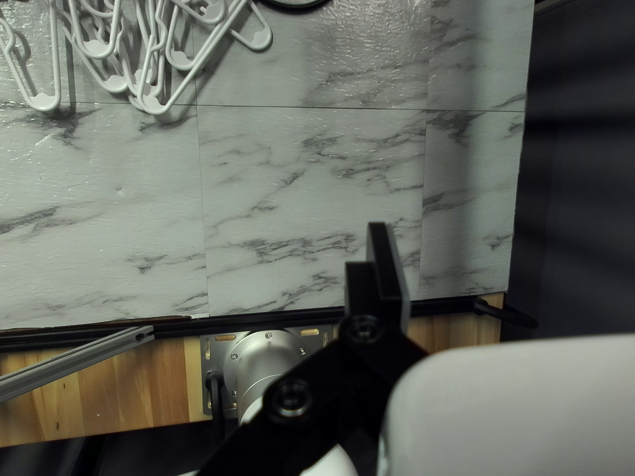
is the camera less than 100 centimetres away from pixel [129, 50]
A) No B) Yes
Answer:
B
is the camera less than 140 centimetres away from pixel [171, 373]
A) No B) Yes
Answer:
B
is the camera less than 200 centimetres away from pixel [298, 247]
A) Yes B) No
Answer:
A
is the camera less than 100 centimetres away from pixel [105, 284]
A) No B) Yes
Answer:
B
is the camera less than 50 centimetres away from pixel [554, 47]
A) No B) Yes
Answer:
A
